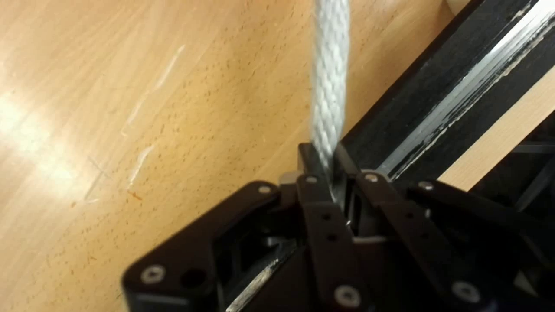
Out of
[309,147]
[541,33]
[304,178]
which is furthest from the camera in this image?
[541,33]

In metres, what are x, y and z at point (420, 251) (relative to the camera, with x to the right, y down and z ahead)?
(0.036, 0.024, 0.081)

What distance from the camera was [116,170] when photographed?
0.235 metres

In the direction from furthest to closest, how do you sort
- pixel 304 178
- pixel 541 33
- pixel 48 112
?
pixel 48 112 > pixel 541 33 > pixel 304 178

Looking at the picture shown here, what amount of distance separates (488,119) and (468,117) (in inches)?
0.55

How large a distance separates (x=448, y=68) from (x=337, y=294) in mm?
165

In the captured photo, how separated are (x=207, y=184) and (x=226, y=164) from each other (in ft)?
0.074

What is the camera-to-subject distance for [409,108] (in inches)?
7.45

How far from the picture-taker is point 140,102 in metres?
0.220

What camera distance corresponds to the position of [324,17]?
5.50 inches

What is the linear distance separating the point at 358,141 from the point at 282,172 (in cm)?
8.1

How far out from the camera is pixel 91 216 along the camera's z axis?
24.5 cm

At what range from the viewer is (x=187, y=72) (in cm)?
21.8

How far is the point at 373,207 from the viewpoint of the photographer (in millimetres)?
105

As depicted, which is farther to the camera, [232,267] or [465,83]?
[465,83]

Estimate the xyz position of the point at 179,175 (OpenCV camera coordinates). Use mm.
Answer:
(-76, 14, 244)

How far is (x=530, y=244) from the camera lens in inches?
3.59

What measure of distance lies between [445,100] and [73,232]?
0.924 ft

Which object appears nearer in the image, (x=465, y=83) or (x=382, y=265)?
(x=382, y=265)

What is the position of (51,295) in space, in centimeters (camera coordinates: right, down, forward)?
(-18.8, 11.5, 26.5)

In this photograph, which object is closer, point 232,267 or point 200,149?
point 232,267

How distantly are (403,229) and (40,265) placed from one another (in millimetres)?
286

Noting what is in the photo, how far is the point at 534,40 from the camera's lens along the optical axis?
0.185 meters
